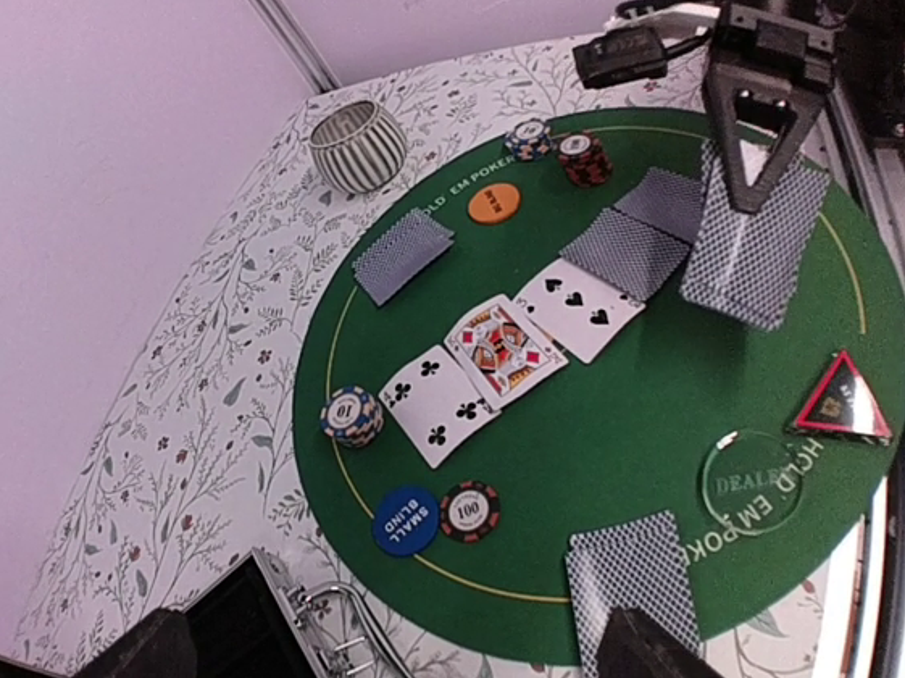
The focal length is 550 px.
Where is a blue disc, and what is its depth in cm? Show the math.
Position in the image: (407, 517)
Opposite edges: (406, 486), (406, 556)
Apparent size = 556 - 486 = 70 px
Physical size ≈ 4.7 cm
Depth = focal length * physical size / apparent size = 550 * 4.7 / 70 = 36.9 cm
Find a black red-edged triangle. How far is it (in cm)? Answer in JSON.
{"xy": [841, 407], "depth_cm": 24.0}
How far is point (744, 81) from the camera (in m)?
0.22
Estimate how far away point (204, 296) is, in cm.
63.4
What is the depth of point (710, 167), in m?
0.26
